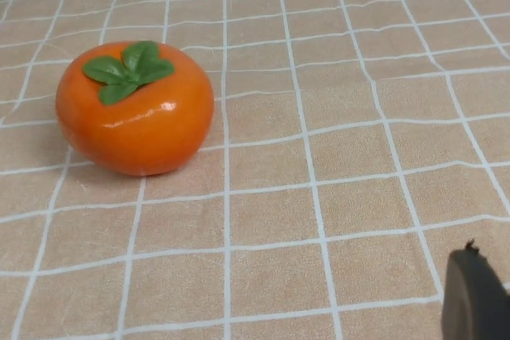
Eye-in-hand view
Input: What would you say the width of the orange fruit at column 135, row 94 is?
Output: about 8.4 centimeters
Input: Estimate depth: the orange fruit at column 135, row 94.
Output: about 29.5 centimeters
